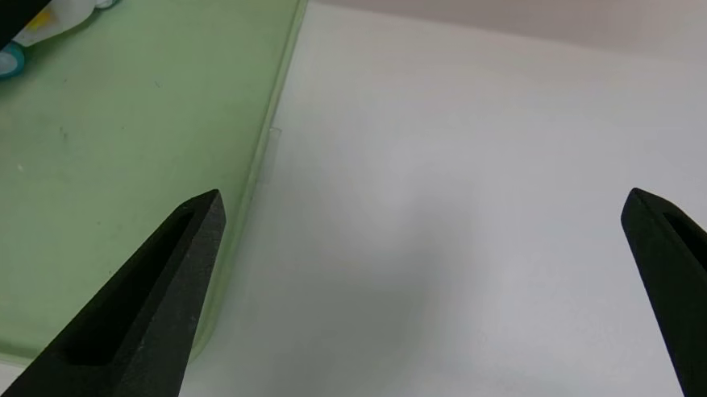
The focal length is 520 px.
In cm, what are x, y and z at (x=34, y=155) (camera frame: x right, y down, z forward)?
(-16.5, -2.2, 27.7)

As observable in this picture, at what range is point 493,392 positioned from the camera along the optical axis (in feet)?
0.76

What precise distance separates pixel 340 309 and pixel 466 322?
0.196 feet

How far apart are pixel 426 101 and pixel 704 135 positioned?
0.15 meters

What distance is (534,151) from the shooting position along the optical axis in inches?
10.74

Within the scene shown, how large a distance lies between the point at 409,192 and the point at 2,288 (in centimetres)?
20.2

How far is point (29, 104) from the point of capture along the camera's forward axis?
288 millimetres

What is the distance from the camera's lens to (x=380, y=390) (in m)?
0.23

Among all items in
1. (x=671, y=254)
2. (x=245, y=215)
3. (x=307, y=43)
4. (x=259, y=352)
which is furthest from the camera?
(x=307, y=43)

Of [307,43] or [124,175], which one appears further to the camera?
[307,43]

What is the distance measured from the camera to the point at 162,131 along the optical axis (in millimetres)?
280

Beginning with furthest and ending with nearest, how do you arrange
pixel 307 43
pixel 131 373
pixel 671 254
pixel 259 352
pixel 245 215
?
pixel 307 43 > pixel 245 215 > pixel 259 352 > pixel 671 254 > pixel 131 373

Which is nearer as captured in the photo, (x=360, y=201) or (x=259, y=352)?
(x=259, y=352)

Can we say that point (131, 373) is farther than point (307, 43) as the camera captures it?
No

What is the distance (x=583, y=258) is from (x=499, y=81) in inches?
4.17

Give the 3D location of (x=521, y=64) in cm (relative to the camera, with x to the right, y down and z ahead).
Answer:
(9.4, -7.5, 29.2)

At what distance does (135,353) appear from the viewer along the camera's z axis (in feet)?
0.24

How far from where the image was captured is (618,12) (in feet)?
0.99

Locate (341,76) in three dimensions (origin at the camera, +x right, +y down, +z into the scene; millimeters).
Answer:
(-6, -66, 292)

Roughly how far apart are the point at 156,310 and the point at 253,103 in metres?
0.21

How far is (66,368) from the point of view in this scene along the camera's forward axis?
0.235ft

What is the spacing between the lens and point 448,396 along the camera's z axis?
231 millimetres

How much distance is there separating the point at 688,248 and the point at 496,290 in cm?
15.8
